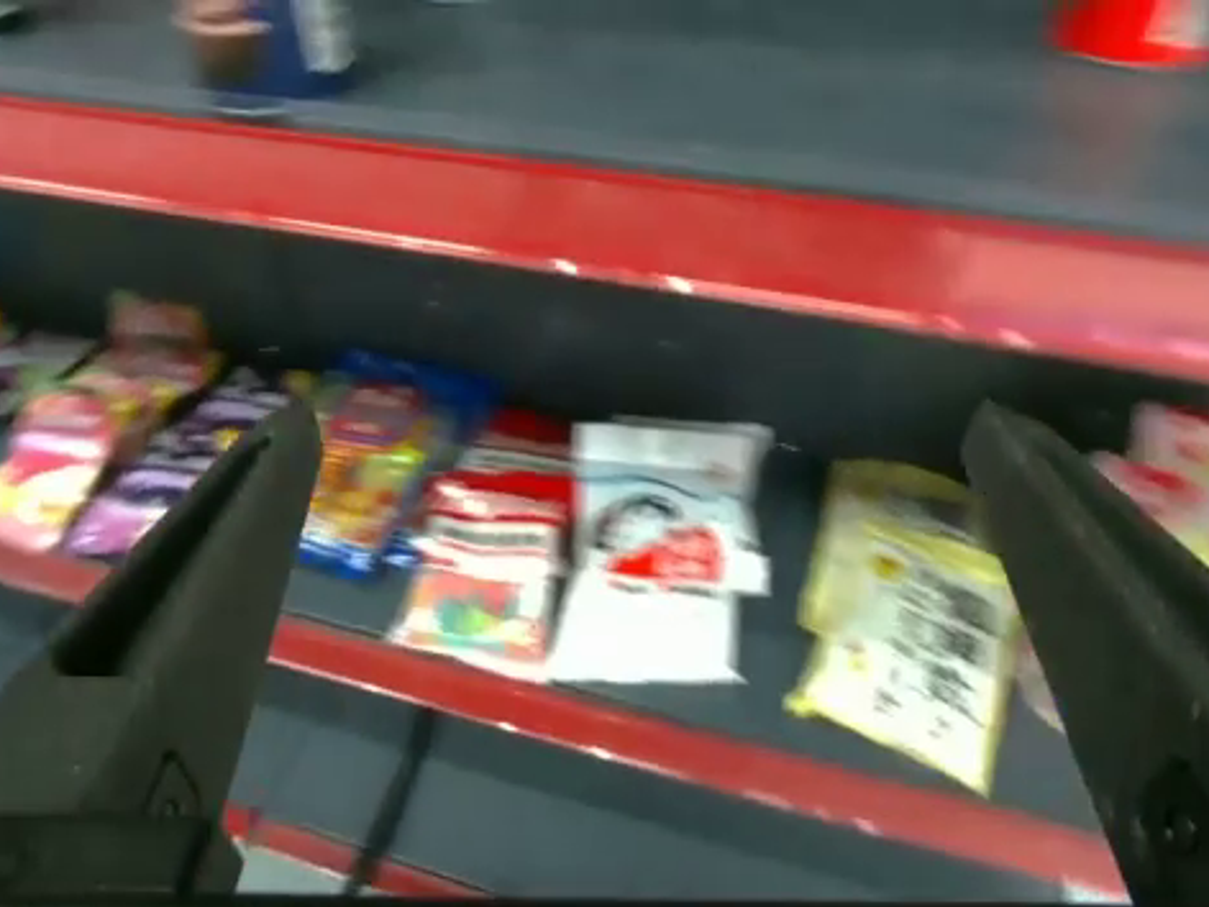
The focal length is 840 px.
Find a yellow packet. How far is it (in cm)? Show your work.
Pixel: (910, 670)
Edge pixels: (831, 625), (1010, 679)
Apparent span = sqrt((1010 - 831)**2 + (679 - 625)**2) = 187 px
Physical span ~ 13.0 cm
Depth = focal length * physical span / apparent span = 840 * 13.0 / 187 = 58.4 cm
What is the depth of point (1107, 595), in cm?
9.1
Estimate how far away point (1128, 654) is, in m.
0.09
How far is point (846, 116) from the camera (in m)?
0.35
